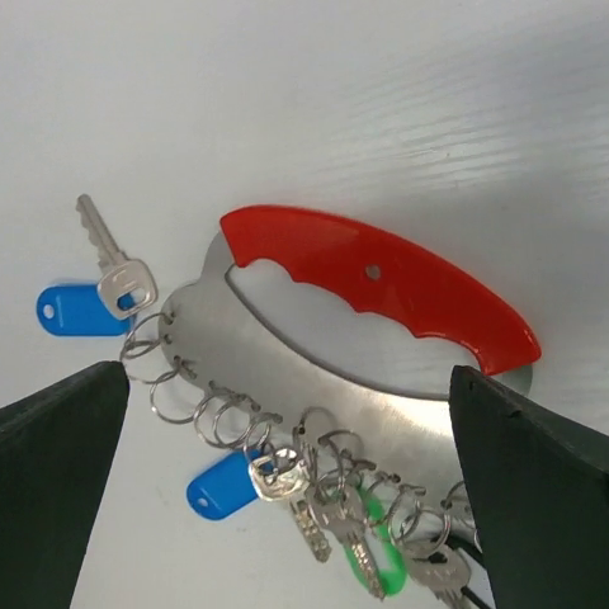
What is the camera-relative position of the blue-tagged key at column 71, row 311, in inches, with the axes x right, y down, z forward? [-4.0, 0.0, 9.3]
